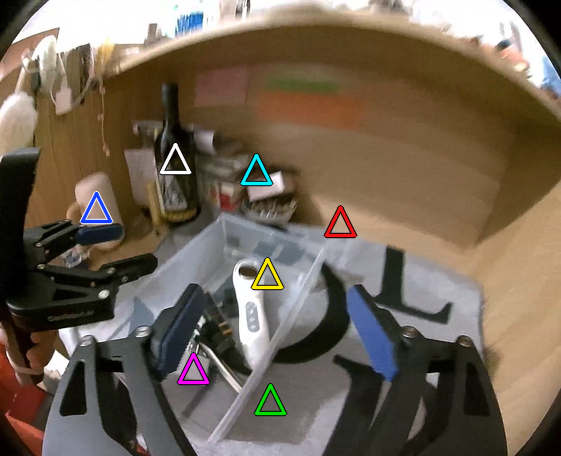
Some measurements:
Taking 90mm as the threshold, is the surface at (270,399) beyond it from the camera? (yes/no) yes
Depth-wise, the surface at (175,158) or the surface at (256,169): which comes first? surface at (175,158)
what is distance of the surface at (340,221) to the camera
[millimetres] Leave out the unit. 448
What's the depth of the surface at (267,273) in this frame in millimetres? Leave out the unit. 331
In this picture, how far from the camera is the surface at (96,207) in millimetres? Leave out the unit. 301
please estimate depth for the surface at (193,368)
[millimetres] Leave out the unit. 172
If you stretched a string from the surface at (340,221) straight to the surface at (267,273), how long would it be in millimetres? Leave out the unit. 211
